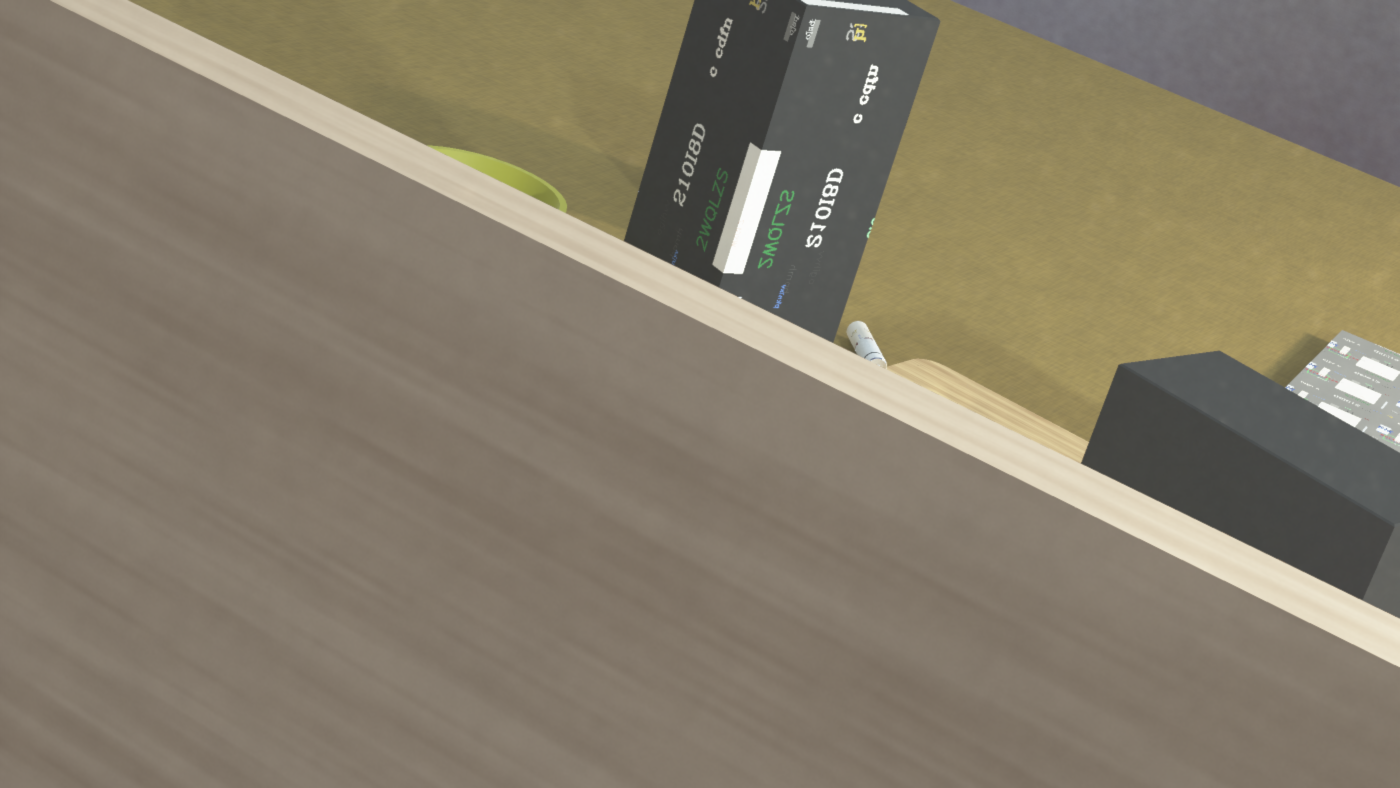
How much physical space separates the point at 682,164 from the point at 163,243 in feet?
1.577

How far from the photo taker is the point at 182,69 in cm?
51.9

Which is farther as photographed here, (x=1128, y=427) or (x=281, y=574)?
(x=1128, y=427)

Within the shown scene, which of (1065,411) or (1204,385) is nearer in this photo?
(1204,385)

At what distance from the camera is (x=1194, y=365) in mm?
1039

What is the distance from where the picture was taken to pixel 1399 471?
0.992 m

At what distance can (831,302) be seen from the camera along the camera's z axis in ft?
3.340

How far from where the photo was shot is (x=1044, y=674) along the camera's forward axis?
0.449 m

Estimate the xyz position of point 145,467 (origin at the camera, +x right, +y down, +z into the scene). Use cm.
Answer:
(-12.1, 1.6, 54.7)

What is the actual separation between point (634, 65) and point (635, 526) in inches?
43.73

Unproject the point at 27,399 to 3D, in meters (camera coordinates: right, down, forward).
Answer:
(-0.151, 0.001, 0.560)

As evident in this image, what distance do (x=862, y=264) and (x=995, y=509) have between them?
901mm

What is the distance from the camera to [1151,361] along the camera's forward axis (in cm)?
102.8

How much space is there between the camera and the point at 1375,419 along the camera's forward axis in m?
1.319

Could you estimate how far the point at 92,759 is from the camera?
57.4 cm

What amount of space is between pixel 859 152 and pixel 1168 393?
0.157m

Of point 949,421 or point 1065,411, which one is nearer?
point 949,421
